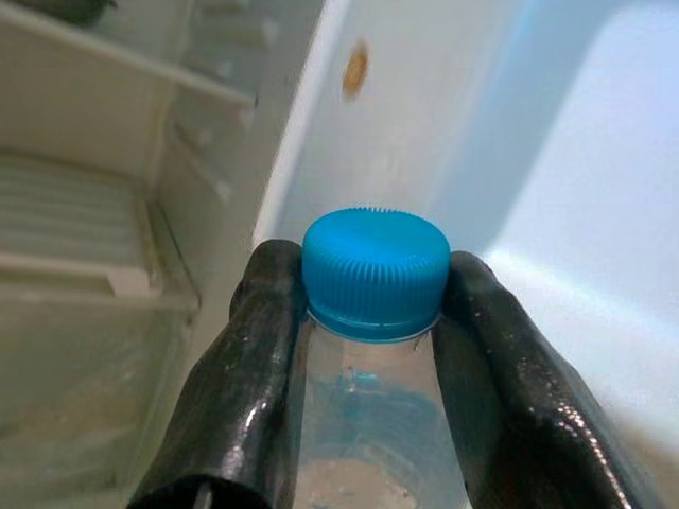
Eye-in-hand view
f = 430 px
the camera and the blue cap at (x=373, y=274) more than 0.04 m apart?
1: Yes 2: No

1

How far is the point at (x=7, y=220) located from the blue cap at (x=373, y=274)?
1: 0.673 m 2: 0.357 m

2

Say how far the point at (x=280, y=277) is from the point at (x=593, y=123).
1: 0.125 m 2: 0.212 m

1

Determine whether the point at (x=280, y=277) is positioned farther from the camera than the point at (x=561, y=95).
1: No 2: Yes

1

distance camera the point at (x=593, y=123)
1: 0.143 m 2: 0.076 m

1

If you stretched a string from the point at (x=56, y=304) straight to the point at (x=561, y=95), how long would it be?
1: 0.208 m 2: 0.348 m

2

